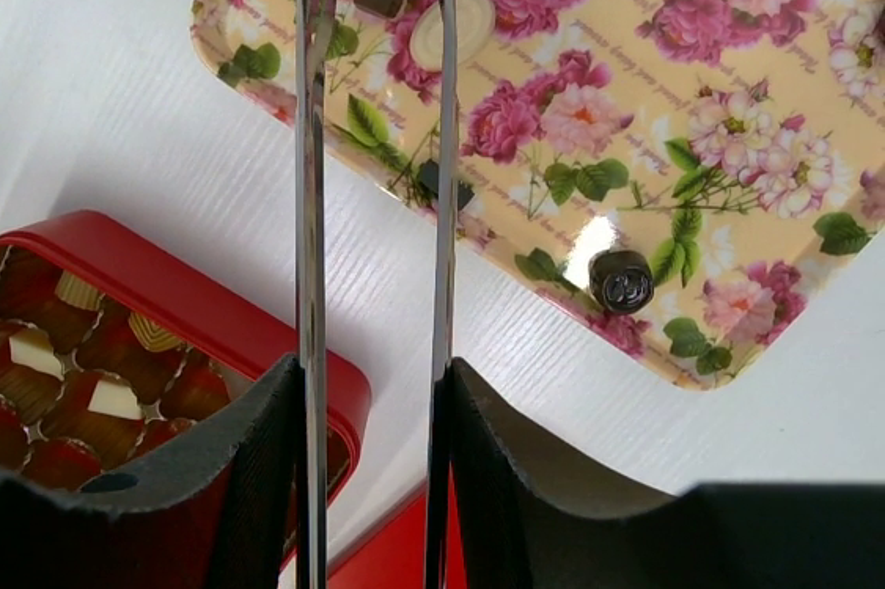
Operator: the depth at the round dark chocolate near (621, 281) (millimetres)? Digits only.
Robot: 274
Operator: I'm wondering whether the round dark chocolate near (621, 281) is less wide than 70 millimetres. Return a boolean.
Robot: true
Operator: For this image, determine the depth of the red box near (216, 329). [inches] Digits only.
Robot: 10.5
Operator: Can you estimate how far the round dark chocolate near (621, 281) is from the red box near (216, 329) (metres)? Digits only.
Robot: 0.180
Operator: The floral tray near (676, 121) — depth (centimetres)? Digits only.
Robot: 26.4
